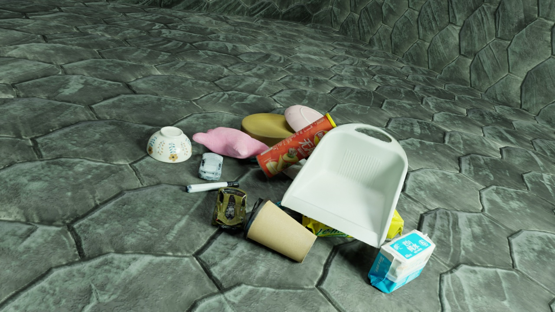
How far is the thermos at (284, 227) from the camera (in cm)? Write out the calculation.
Edge pixels: (250, 215), (313, 244)
Real span across the view: about 13.7 cm
Apparent span = sqrt((313 - 250)^2 + (244 - 215)^2) = 69 px
Focal length: about 400 px
Distance = focal length * real span / apparent span = 400 * 13.7 / 69 = 79.4 cm
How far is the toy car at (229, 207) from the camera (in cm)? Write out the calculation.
Edge pixels: (229, 186), (229, 229)
Real span across the view: about 9.2 cm
Apparent span = 229 - 186 = 43 px
Distance = focal length * real span / apparent span = 400 * 9.2 / 43 = 85.6 cm
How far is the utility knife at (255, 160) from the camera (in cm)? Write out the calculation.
Edge pixels: (246, 158), (306, 160)
Real span across the view: about 16.3 cm
Apparent span = sqrt((306 - 246)^2 + (160 - 158)^2) = 60 px
Distance = focal length * real span / apparent span = 400 * 16.3 / 60 = 108.7 cm
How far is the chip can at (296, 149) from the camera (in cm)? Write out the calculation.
Edge pixels: (261, 169), (335, 124)
Real span across the view: about 21.9 cm
Apparent span = sqrt((335 - 261)^2 + (169 - 124)^2) = 87 px
Distance = focal length * real span / apparent span = 400 * 21.9 / 87 = 100.7 cm
